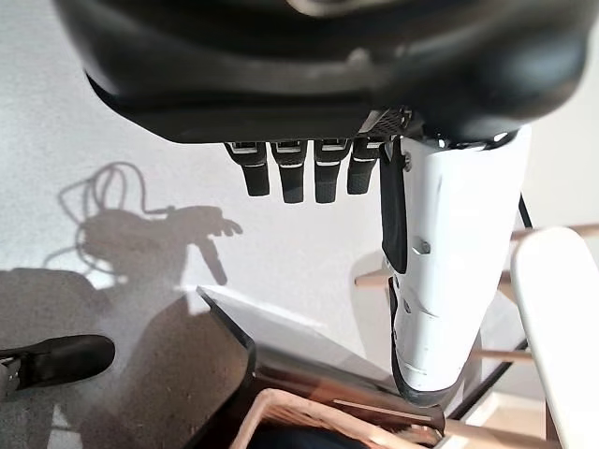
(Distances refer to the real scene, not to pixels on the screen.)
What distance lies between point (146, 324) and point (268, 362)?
0.361 m

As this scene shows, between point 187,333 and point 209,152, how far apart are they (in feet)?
1.184

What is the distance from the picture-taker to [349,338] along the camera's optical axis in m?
0.727

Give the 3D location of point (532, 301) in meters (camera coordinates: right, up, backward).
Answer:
(0.324, -0.118, -0.436)

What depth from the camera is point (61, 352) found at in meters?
0.425

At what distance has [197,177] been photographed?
616mm

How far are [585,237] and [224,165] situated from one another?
2.568 ft

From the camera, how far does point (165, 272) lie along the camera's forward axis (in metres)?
0.545

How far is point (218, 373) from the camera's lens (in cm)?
55.6

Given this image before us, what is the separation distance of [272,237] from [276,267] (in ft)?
0.227

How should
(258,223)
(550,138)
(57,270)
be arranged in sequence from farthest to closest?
1. (550,138)
2. (258,223)
3. (57,270)

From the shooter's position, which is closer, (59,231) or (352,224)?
(59,231)

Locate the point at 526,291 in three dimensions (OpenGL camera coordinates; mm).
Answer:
(314, -102, -435)

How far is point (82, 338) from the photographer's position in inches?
18.10

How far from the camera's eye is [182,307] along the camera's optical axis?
21.58 inches

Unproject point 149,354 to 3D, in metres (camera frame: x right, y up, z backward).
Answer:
(-0.264, -0.223, -0.506)

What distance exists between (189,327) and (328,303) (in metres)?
0.311

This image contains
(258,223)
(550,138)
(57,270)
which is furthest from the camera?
(550,138)

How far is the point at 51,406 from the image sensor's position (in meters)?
0.434

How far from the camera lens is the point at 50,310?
0.453m

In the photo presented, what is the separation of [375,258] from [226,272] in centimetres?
41.9

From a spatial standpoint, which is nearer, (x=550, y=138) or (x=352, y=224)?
(x=352, y=224)
